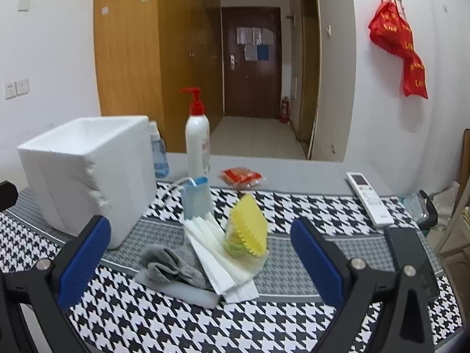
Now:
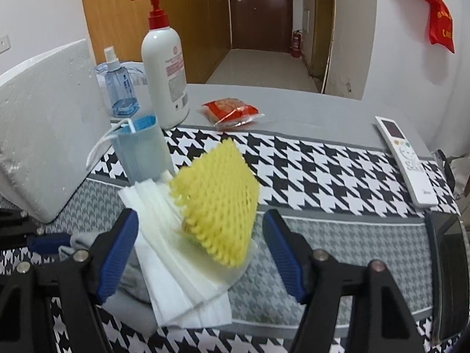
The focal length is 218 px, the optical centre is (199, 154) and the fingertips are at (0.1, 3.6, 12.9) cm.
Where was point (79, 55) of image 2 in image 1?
[145, 129]
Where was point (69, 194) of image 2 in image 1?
[130, 229]
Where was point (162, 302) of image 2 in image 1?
[220, 281]
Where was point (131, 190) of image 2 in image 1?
[191, 222]
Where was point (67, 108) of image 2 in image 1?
[136, 166]
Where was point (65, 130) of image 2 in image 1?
[134, 182]
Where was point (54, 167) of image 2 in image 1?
[125, 207]
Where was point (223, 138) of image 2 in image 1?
[239, 195]
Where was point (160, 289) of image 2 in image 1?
[218, 275]
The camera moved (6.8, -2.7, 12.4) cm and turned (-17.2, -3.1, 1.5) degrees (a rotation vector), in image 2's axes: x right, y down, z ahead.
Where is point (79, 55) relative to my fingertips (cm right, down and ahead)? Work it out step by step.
Match in image 1: (145, 129)
Lens distortion: too large to triangulate
Depth by eye ≈ 21.2 cm
Right of the camera ≈ -14.5 cm
Down from the camera ≈ -11.9 cm
Offset = (right, down, depth) - fingertips = (-14.5, -11.9, 21.2) - (0.1, 3.6, 12.9) = (-14.6, -15.5, 8.3) cm
Is that point where the fingertips would close? no
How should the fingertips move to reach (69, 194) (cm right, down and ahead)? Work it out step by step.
Match in image 1: (130, 229)
Lens distortion: too large to triangulate
Depth by eye ≈ 22.9 cm
Right of the camera ≈ -15.9 cm
Down from the camera ≈ 4.8 cm
Offset = (right, down, depth) - fingertips = (-15.9, 4.8, 22.9) - (0.1, 3.6, 12.9) = (-16.0, 1.2, 10.0) cm
Is that point where the fingertips would close? no
